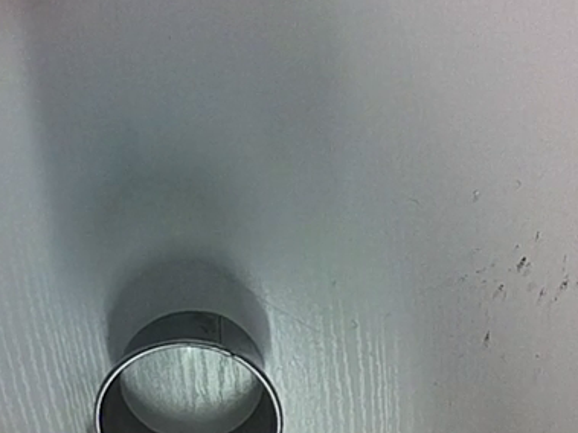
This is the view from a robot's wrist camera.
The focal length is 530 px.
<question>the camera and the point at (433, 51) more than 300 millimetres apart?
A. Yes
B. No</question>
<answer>B.</answer>
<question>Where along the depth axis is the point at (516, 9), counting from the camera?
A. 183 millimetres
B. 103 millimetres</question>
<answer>A.</answer>
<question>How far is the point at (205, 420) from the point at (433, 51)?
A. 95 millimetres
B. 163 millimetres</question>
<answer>B.</answer>
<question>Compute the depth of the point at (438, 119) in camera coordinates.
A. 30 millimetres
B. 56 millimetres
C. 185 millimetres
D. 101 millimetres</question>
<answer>C.</answer>
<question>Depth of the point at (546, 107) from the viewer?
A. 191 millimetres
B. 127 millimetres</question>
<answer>A.</answer>
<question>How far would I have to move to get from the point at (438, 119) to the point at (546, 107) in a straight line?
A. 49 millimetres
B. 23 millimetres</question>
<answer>A.</answer>
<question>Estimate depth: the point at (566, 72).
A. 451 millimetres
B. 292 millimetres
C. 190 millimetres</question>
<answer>C.</answer>
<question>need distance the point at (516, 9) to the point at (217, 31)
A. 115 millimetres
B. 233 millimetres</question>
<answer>A.</answer>
